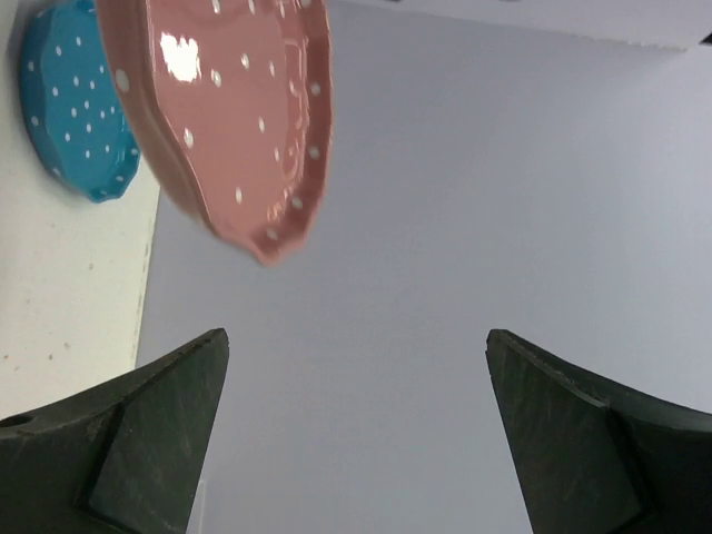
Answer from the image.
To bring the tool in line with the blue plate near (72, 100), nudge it left.
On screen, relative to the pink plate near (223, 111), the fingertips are lower.
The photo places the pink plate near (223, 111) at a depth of 21.1 cm.
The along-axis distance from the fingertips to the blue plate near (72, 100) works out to 31.7 cm.
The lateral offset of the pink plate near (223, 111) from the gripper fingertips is 6.4 cm to the left.
